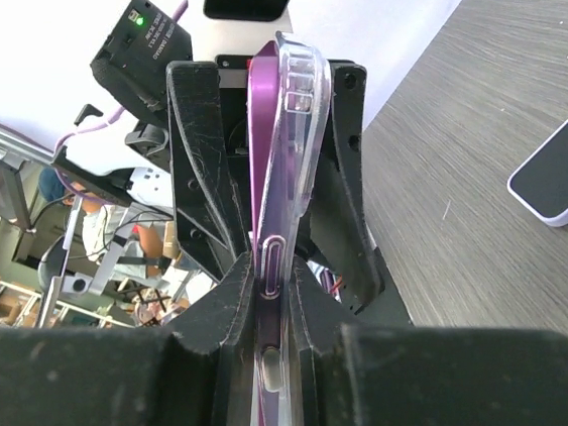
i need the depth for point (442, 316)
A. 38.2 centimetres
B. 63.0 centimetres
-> A
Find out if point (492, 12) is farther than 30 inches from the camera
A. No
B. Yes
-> A
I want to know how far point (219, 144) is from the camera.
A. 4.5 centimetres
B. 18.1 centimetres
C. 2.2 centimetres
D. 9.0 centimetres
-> B
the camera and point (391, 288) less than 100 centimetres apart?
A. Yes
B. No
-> A
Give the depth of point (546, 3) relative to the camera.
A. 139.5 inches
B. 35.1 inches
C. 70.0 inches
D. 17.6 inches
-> D
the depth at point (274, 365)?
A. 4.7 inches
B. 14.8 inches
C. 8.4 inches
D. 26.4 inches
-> A
